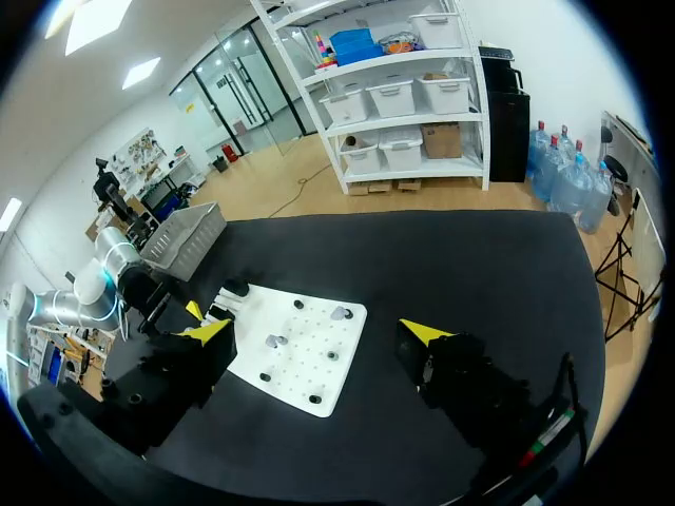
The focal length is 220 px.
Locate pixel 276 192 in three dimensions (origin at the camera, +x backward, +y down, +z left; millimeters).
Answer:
(-2294, -572, 503)

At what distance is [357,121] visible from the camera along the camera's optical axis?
4.338ft

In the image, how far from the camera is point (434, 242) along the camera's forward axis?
12.40 inches

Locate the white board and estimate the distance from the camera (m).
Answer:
[302,358], 0.268 m

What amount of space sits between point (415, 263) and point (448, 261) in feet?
0.168

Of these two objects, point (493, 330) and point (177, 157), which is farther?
point (177, 157)

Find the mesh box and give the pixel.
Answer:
(186,231)

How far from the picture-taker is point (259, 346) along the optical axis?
302 millimetres

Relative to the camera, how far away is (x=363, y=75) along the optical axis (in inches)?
54.24

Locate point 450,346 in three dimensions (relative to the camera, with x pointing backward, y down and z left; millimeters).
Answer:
(-64, 35, -45)

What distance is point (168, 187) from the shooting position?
3.207 metres

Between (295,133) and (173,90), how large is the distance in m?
2.852

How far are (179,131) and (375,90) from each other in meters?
4.151

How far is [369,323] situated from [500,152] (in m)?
1.626

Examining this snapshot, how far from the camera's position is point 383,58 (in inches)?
35.83

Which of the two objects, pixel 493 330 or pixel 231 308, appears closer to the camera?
pixel 493 330

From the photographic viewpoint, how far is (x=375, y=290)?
30.2cm

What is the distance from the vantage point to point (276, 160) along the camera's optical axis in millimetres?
2978

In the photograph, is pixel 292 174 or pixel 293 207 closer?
pixel 293 207
